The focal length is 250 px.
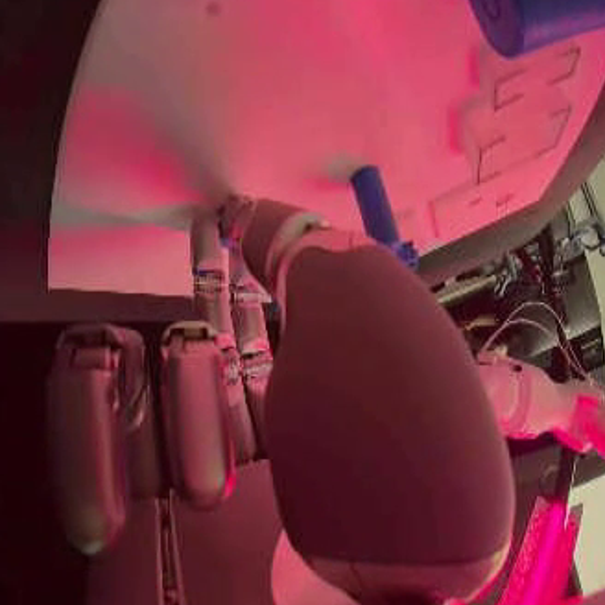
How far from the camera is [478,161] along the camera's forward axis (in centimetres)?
11.9

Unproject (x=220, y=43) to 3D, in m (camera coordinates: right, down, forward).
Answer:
(-0.026, -0.067, 0.061)

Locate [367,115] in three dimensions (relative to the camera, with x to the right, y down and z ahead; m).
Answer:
(0.031, -0.071, 0.104)

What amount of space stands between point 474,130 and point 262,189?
126 mm

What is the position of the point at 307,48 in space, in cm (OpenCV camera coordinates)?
(0.2, -7.1, 7.0)

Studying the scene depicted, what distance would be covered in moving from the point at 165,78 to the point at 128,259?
12.1 cm

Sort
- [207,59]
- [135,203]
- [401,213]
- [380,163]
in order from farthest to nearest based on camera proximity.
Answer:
[401,213] > [380,163] > [135,203] > [207,59]

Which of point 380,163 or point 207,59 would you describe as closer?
point 207,59

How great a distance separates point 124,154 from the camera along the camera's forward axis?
0.265 feet

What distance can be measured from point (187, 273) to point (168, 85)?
15.1 centimetres

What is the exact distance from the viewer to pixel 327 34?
0.067m

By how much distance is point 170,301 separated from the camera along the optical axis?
251mm

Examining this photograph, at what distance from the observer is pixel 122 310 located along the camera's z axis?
8.94 inches

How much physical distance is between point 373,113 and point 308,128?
0.032 metres

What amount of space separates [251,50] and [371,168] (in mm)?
80

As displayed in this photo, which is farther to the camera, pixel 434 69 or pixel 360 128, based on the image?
pixel 360 128

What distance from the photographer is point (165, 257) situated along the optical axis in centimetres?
16.5

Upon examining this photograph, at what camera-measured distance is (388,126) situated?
112 mm

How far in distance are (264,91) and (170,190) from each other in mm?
63

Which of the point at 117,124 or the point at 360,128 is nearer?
the point at 117,124

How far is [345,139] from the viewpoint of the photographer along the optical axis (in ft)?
0.379

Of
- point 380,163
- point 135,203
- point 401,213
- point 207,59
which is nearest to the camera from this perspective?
point 207,59

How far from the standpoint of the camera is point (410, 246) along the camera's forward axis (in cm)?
25.0
